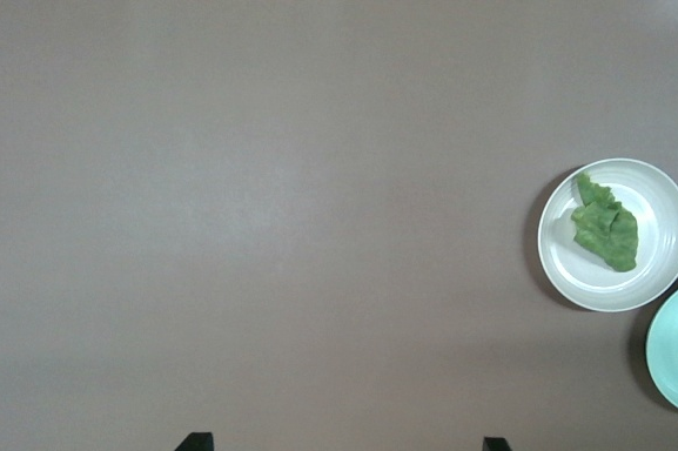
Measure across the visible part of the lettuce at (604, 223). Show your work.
Physical size ≈ 7.7 cm
Edge pixels: (585, 250), (620, 201)
Size in pixels = √((620 − 585)² + (250 − 201)²) = 60 px
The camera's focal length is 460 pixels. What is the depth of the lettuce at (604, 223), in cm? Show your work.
Depth = focal length × physical size / size in pixels = 460 × 7.7 / 60 = 59.0 cm
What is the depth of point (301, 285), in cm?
62.6
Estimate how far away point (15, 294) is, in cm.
63.7
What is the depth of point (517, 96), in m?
0.593
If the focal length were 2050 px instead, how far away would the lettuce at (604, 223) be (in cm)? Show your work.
Depth = focal length × physical size / size in pixels = 2050 × 7.7 / 60 = 263.1 cm
